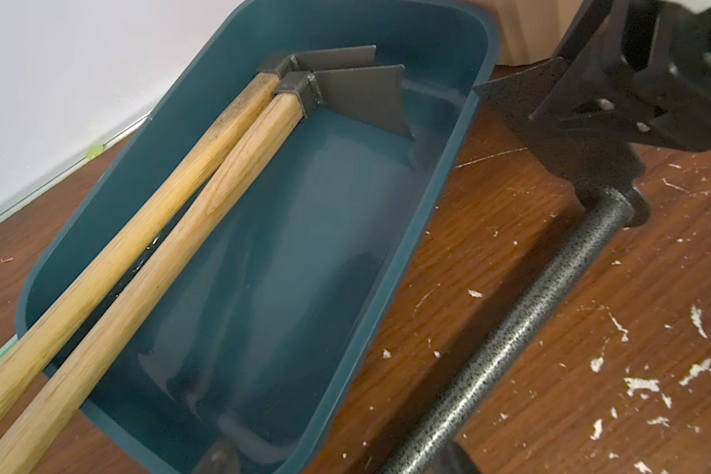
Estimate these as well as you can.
- If a finger tracing straight across the picture must touch the dark speckled metal shaft before the blade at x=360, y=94, does it start from the right or left?
- Right
- Which is safer from a crop that removes the top part of the photo, the dark speckled metal shaft or the blade?
- The dark speckled metal shaft
- If someone who confuses left with right were asked to point at the object on the left here, which would they point at, the dark speckled metal shaft or the blade?
- The dark speckled metal shaft
